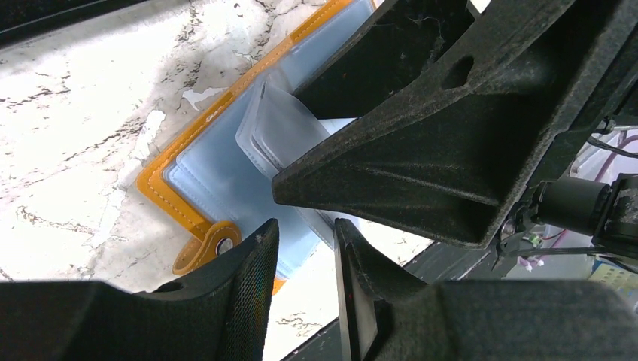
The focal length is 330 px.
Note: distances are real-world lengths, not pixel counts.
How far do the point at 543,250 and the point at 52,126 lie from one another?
48.8 centimetres

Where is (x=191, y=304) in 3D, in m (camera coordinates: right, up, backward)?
(-0.021, -0.019, -0.051)

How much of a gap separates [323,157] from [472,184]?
0.049m

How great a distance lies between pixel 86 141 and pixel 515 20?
147mm

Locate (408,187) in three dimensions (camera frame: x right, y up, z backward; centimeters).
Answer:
(3.1, -0.1, -11.6)

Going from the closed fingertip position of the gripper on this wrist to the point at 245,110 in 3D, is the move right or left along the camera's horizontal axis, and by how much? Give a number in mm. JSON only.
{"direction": "left", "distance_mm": 26}

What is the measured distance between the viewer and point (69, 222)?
0.129 m

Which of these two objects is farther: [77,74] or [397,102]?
[77,74]

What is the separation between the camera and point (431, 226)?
0.118 m

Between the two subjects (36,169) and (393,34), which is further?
(393,34)

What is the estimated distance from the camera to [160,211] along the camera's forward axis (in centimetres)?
14.9

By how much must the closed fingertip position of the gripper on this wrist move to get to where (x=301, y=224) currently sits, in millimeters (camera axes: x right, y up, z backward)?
(-5, -4, -36)

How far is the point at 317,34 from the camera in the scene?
0.543 ft

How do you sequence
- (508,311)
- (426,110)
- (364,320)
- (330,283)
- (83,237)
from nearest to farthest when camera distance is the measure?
(508,311) → (364,320) → (426,110) → (83,237) → (330,283)

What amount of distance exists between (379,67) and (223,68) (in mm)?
73

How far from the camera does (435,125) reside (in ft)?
0.315

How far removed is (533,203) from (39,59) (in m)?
0.448

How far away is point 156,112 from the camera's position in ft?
0.454

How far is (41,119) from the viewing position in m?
0.117

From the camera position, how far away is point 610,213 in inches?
12.94

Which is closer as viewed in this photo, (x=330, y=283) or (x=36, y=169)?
(x=36, y=169)

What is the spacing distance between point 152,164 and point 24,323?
0.118 m

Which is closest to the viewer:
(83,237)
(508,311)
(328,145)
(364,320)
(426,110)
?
(508,311)

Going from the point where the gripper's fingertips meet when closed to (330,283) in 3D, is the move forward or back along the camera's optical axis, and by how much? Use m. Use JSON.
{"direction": "forward", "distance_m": 0.079}

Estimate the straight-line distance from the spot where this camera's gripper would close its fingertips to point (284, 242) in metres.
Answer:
0.040

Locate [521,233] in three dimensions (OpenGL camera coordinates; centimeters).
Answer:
(23.6, -5.8, -38.3)

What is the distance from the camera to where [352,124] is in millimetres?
106
